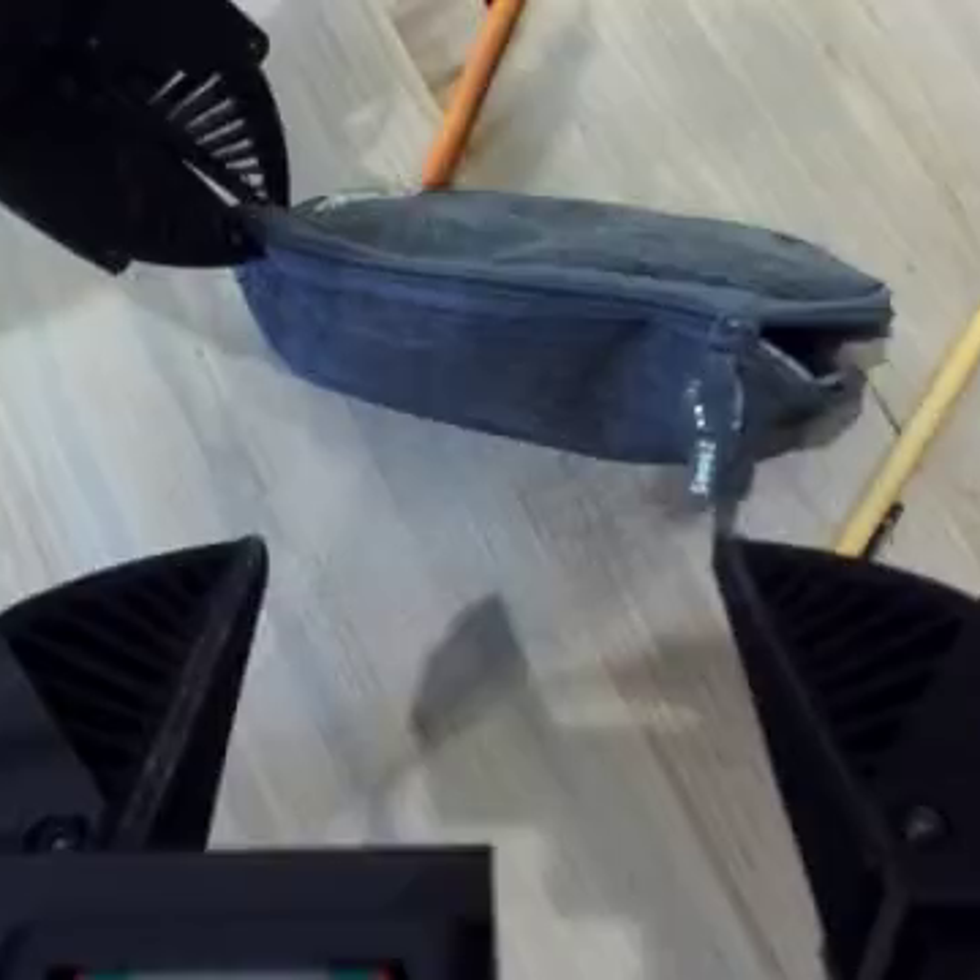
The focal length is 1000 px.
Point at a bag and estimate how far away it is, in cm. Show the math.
Position in the image: (608, 330)
Endpoints: (248, 229), (857, 395)
Size in the image = sqrt((857 - 248)^2 + (395 - 229)^2) = 631 px
Actual size: about 20.7 cm
Depth = focal length * actual size / size in the image = 1000 * 20.7 / 631 = 32.8 cm
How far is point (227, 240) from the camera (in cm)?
32.5
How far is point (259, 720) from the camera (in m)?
0.402
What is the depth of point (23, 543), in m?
0.432
